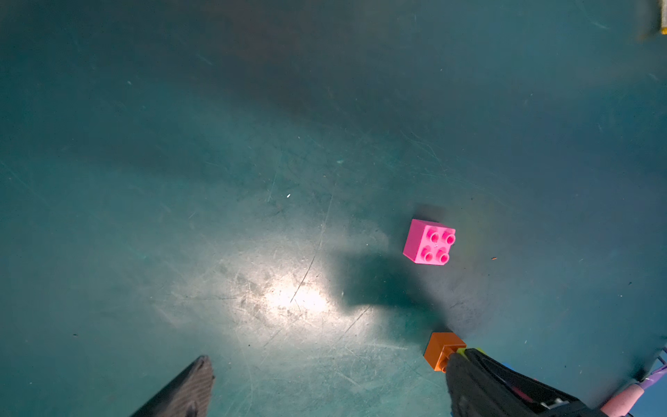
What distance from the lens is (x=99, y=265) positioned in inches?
5.94

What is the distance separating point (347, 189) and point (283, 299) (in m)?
0.100

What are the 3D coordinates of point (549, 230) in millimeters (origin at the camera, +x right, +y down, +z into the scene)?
(246, 16, 261)

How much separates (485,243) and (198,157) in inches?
10.48

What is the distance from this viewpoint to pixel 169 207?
0.498 ft

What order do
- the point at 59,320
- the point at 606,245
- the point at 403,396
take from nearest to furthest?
the point at 59,320 < the point at 403,396 < the point at 606,245

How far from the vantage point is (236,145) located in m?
0.152

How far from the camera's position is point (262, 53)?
0.462 feet

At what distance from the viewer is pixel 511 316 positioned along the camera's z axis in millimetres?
288

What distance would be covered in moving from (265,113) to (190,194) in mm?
69

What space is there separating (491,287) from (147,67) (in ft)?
1.137

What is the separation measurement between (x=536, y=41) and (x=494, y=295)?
232mm

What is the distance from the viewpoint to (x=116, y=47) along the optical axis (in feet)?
0.403

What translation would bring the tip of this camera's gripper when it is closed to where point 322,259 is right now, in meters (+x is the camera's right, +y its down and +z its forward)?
(-0.007, -0.016, 0.098)

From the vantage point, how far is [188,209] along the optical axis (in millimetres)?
155

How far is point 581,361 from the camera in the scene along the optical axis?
374 millimetres

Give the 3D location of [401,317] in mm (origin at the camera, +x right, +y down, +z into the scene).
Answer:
(72, 97, 237)

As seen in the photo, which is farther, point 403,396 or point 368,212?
point 403,396

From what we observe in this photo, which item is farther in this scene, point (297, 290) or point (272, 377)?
point (272, 377)

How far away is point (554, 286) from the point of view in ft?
0.969

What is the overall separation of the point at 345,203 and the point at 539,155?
198 millimetres

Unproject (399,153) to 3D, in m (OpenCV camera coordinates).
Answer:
(0.054, -0.045, 0.184)

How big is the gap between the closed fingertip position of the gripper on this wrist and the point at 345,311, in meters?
0.125

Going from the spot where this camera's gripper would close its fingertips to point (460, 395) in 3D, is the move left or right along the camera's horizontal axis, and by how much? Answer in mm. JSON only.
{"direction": "right", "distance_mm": 46}

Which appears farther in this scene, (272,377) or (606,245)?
(606,245)

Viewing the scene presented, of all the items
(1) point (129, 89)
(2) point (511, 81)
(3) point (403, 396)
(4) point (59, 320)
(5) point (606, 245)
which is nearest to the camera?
(1) point (129, 89)

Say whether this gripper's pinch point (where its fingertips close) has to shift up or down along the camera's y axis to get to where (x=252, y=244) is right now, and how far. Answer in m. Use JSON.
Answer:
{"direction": "up", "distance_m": 0.030}
